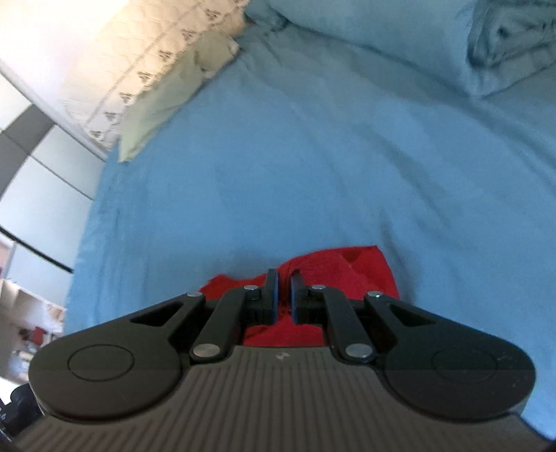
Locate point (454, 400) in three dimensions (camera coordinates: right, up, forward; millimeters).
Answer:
(36, -38, 35)

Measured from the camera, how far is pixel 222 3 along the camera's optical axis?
831 mm

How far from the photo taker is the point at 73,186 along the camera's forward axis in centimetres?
110.0

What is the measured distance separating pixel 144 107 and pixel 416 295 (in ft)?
3.39

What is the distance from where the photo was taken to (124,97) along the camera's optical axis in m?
1.00

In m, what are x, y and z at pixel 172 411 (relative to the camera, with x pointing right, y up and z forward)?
(-0.021, -0.037, 0.036)

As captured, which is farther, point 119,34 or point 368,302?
point 119,34

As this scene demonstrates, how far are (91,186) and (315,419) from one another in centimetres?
168.0

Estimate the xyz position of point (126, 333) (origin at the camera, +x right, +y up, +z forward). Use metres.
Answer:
(-0.044, -0.032, 0.057)

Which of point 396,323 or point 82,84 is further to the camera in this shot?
point 82,84

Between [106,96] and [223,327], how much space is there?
1408 millimetres

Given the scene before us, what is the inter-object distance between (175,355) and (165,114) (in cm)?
93.8

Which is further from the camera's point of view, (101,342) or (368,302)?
(368,302)

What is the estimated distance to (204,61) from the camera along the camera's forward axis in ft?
2.50

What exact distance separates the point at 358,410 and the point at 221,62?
0.93 meters

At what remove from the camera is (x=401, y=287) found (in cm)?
21.4

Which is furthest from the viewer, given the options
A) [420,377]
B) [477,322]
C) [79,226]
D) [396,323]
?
[79,226]

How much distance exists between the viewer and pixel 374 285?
8.35 inches

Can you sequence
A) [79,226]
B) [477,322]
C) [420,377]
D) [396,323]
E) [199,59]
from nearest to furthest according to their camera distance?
[420,377] < [396,323] < [477,322] < [199,59] < [79,226]

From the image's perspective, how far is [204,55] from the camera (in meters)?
0.76

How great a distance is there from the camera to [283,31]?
684 millimetres

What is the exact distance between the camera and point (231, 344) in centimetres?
6.3

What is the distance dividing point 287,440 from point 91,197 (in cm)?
161.4
